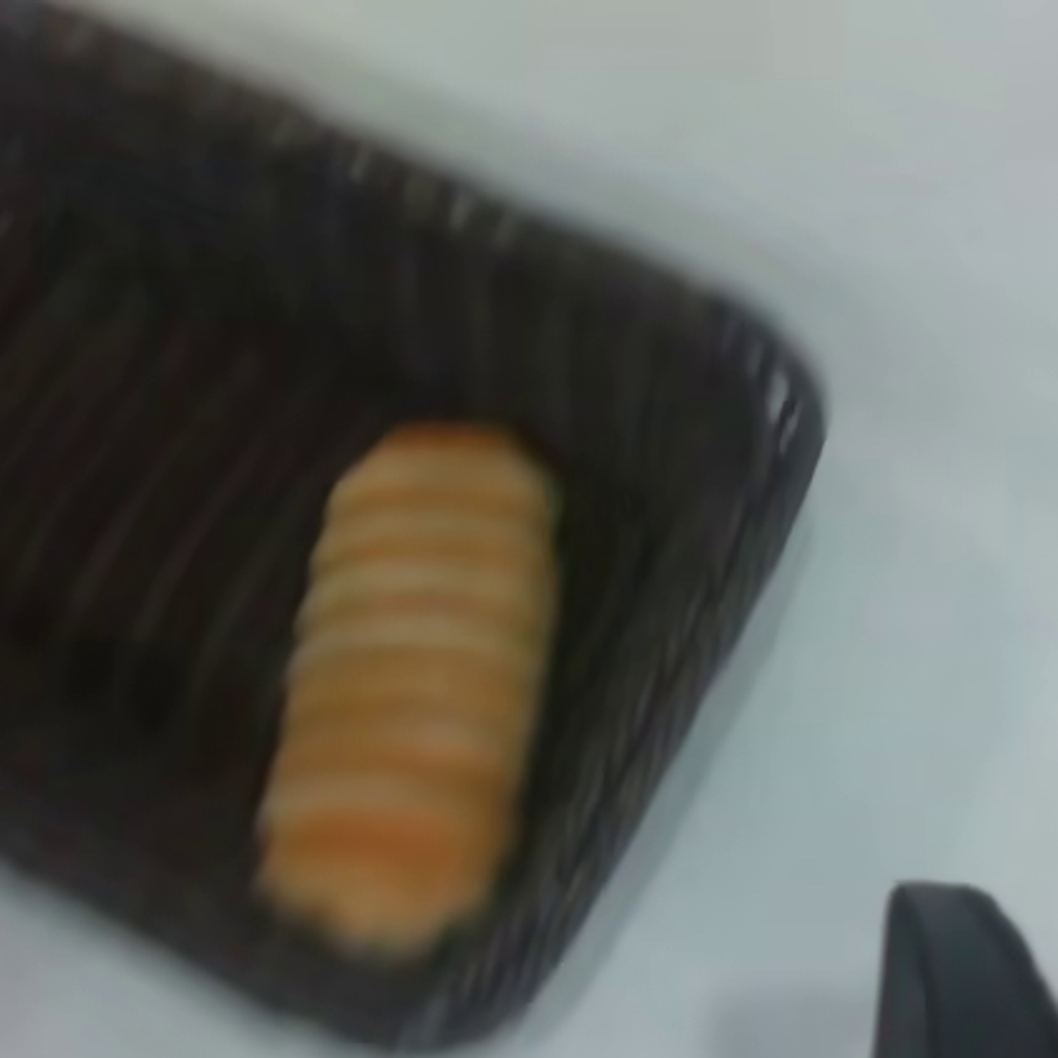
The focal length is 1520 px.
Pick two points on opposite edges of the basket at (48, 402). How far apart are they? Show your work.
Actual size ≈ 18.6 cm
Edges: (1, 856), (328, 123)
Size in pixels = √((328 − 1)² + (856 − 123)²) = 803 px
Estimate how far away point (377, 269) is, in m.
0.400
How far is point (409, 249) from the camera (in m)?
0.381
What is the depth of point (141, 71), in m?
0.379
